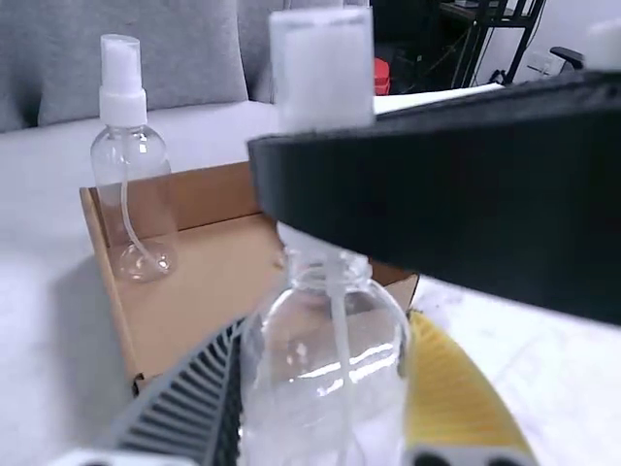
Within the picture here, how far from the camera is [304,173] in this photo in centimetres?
7.0

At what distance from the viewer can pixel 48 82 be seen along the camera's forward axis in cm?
38.2

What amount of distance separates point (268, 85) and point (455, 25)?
1.43 metres

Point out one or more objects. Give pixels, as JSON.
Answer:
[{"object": "clear bottle", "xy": [324, 340]}]

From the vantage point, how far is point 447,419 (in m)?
0.08

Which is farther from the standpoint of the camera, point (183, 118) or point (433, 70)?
point (433, 70)

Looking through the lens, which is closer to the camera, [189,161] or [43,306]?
[43,306]

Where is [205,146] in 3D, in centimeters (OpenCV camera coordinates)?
(-10.6, -8.7, 43.5)

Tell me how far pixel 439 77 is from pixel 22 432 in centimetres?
184.8

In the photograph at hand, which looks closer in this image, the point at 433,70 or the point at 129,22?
the point at 129,22

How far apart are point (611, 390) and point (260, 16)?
17.01 inches

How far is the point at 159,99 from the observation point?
43.7 cm

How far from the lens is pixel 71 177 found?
0.37 metres

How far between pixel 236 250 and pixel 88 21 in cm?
23.3

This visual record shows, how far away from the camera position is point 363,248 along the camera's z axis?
0.07 metres

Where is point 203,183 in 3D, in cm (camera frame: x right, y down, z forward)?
(-7.8, -3.6, 31.3)

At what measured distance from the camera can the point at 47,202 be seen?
0.34 metres

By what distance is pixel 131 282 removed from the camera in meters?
0.28
